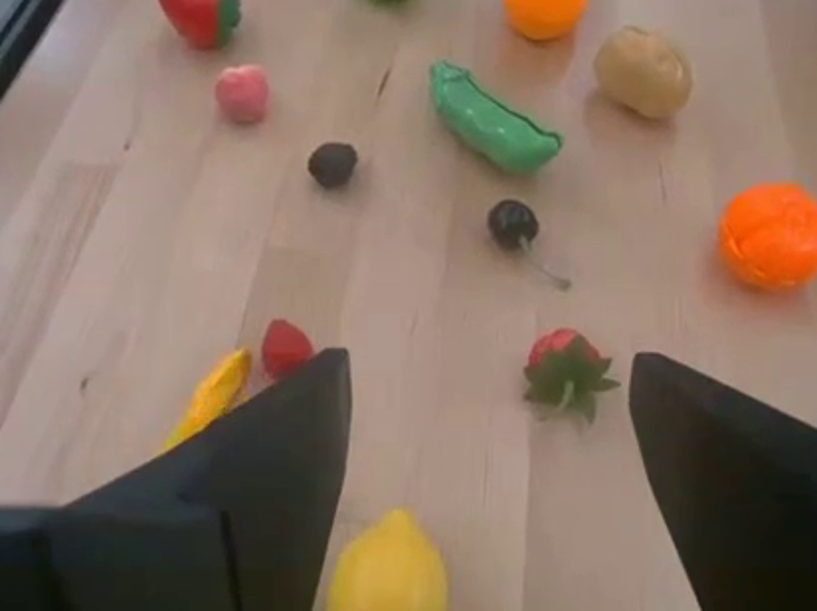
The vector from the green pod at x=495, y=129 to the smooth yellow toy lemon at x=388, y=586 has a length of 22.7 centimeters.
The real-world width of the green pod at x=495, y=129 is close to 2.7 centimeters.
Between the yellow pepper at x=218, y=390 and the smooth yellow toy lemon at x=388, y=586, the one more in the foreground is the smooth yellow toy lemon.
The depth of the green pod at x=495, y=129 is 33.9 centimeters.
